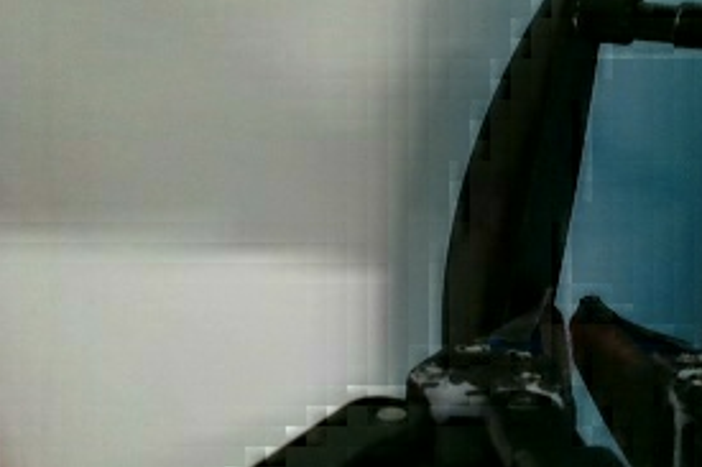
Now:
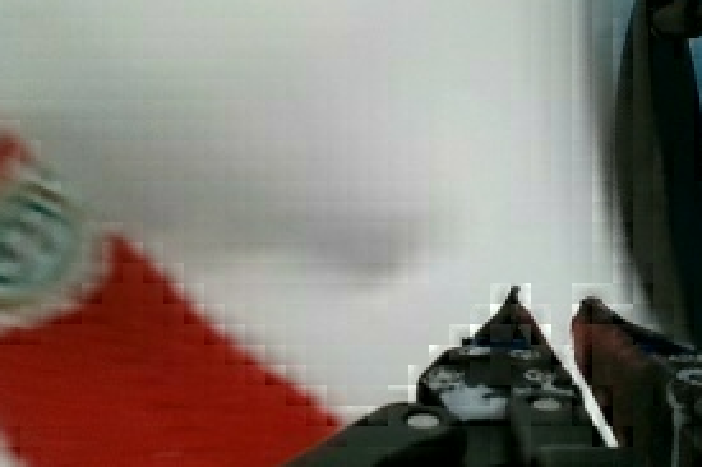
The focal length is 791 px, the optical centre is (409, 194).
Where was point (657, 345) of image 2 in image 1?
on the gripper
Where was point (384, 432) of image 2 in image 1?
on the gripper
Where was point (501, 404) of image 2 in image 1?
on the gripper
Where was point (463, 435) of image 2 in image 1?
on the gripper
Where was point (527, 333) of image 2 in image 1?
on the gripper
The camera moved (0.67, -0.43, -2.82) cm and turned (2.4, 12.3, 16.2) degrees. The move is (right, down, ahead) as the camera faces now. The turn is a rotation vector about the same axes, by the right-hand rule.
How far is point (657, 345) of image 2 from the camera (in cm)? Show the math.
In image 1: it moves with the camera, so can't triangulate
Estimated depth ≈ 14.6 cm
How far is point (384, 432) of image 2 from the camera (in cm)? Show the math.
In image 1: it moves with the camera, so can't triangulate
Estimated depth ≈ 10.4 cm
